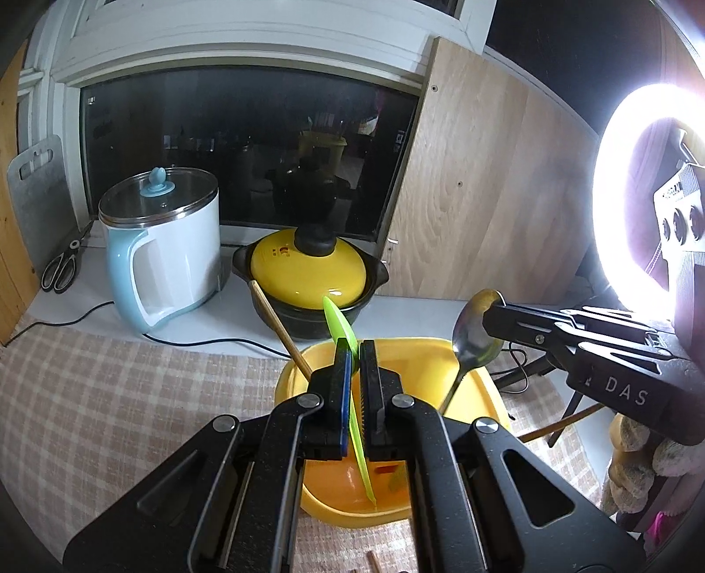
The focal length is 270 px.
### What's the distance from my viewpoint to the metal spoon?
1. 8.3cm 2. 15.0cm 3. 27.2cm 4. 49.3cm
2

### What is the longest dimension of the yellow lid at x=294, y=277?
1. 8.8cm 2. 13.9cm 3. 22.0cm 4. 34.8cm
2

